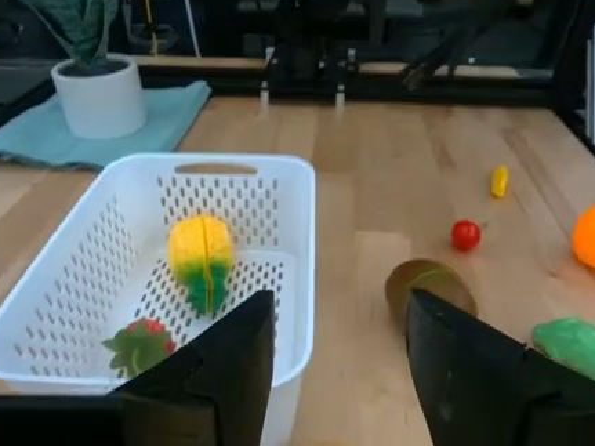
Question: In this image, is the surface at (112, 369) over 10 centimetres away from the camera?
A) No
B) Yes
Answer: B)

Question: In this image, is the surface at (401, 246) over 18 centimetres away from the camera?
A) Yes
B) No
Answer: A)

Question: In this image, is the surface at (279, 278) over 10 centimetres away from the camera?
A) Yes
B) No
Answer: A)

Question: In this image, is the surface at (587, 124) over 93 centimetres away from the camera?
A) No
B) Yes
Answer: A)

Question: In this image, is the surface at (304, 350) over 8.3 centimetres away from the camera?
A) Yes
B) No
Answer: A)

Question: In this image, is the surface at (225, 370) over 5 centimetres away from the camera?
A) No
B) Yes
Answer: B)

